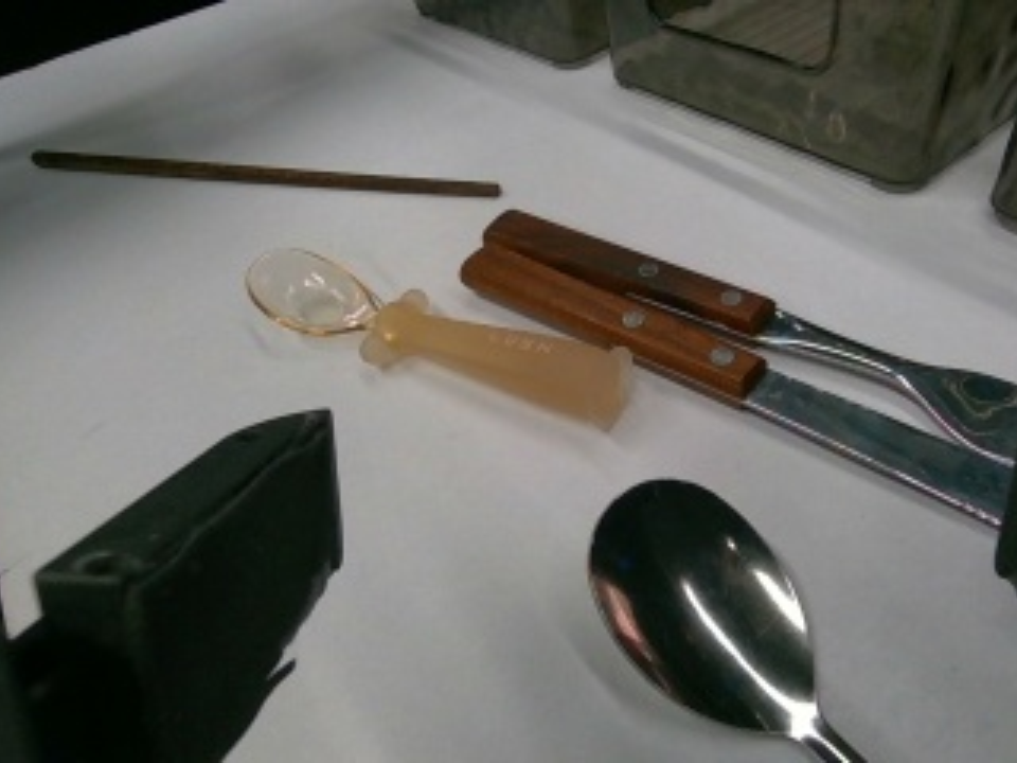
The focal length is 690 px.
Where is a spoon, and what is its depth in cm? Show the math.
Pixel: (703, 611)
Endpoints: (666, 692), (792, 584)
Size in pixels = √((792 − 666)² + (692 − 584)²) = 166 px
Physical size ≈ 3.1 cm
Distance = focal length × physical size / size in pixels = 690 × 3.1 / 166 = 12.9 cm
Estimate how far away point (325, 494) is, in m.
0.081
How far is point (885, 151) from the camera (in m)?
0.216
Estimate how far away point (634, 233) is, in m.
0.225
